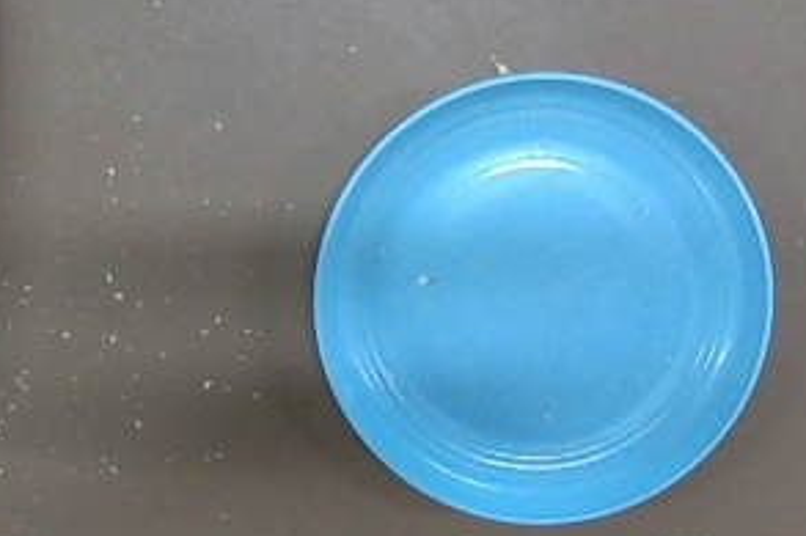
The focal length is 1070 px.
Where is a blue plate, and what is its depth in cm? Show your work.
Location: (546, 270)
Endpoints: (314, 299), (771, 299)
Size in pixels = 771 - 314 = 457 px
Physical size ≈ 19.9 cm
Depth = focal length * physical size / size in pixels = 1070 * 19.9 / 457 = 46.6 cm
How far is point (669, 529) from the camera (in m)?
0.49
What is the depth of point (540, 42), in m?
0.48
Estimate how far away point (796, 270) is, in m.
0.49
